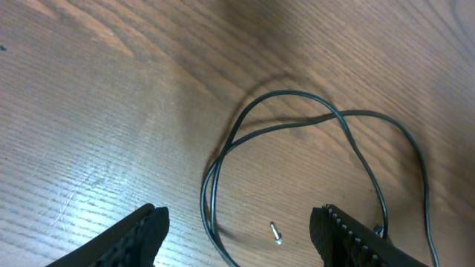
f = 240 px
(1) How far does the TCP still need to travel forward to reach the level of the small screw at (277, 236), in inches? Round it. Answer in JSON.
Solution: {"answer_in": 4}
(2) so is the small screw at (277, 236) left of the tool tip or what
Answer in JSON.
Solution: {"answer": false}
